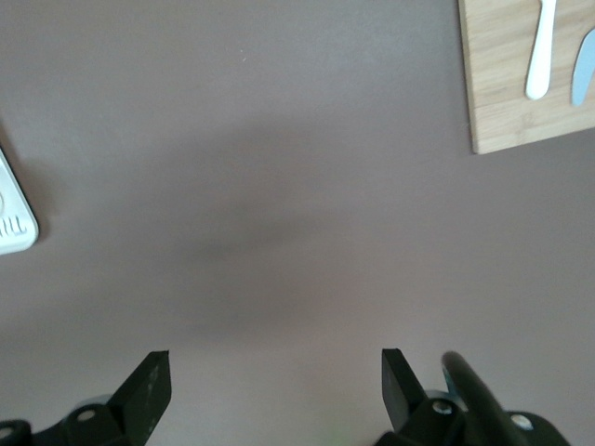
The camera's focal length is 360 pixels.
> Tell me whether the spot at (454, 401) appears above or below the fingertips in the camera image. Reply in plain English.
The spot at (454, 401) appears below the fingertips in the camera image.
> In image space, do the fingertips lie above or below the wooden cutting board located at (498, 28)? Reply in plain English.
In the shot, the fingertips are below the wooden cutting board located at (498, 28).
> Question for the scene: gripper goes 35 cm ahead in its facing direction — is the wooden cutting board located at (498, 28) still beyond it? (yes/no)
No
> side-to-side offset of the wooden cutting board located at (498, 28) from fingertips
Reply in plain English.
Laterally, the wooden cutting board located at (498, 28) lies away from the gripper tips by 22.3 cm to the right.
